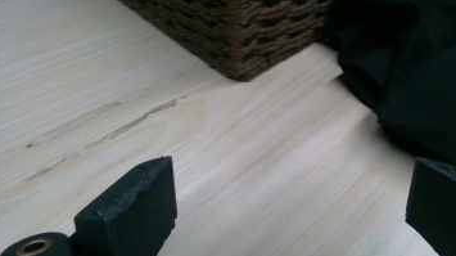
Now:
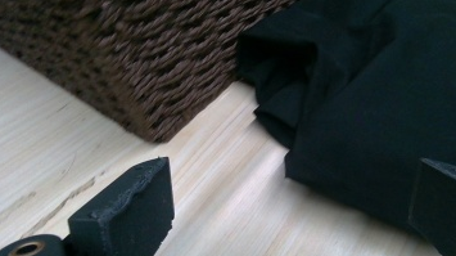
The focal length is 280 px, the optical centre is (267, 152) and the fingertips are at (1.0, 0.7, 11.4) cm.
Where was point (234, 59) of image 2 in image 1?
[324, 17]
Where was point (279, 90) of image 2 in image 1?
[368, 51]
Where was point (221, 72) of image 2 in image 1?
[310, 27]
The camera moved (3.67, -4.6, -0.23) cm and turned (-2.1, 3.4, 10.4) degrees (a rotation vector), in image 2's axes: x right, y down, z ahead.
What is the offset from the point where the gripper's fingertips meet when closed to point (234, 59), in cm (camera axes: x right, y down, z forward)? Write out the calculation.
Same point in image 1: (324, 17)
Lens distortion: small
With the camera's turn undone = (324, 17) rotated by (2.1, -3.4, -10.4) degrees = (281, -1)
Parallax in y = -1 - 59 = -60 px
Pixels from centre = -1 - 152 = -153 px
Depth = (focal length * move down - pixels from centre * move ahead) / parallax = (280 * (-4.6) - (-153) * (-0.23)) / (-60) = (-1288 - 35.19) / (-60) = -1323.19 / (-60) = 22.1 cm
Right of the camera = (x - centre x) * depth / focal length = (234 - 267) * 22.1 / 280 = -2.6 cm
Down from the camera = (y - centre y) * depth / focal length = (59 - 152) * 22.1 / 280 = -7.3 cm
Offset = (right, down, depth) - fingertips = (-2.6, -7.3, 22.1) - (1.0, 0.7, 11.4) = (-3.6, -8.0, 10.7) cm
Is that point where the fingertips would close? no
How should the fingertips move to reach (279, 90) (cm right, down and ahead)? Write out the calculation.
Same point in image 1: (368, 51)
Lens distortion: small
With the camera's turn undone = (368, 51) rotated by (2.1, -3.4, -10.4) degrees = (330, 26)
Parallax in y = 26 - 90 = -64 px
Pixels from centre = 26 - 152 = -126 px
Depth = (focal length * move down - pixels from centre * move ahead) / parallax = (280 * (-4.6) - (-126) * (-0.23)) / (-64) = (-1288 - 28.98) / (-64) = -1316.98 / (-64) = 20.6 cm
Right of the camera = (x - centre x) * depth / focal length = (279 - 267) * 20.6 / 280 = 0.9 cm
Down from the camera = (y - centre y) * depth / focal length = (90 - 152) * 20.6 / 280 = -4.6 cm
Offset = (right, down, depth) - fingertips = (0.9, -4.6, 20.6) - (1.0, 0.7, 11.4) = (-0.1, -5.3, 9.2) cm
Is that point where the fingertips would close? no
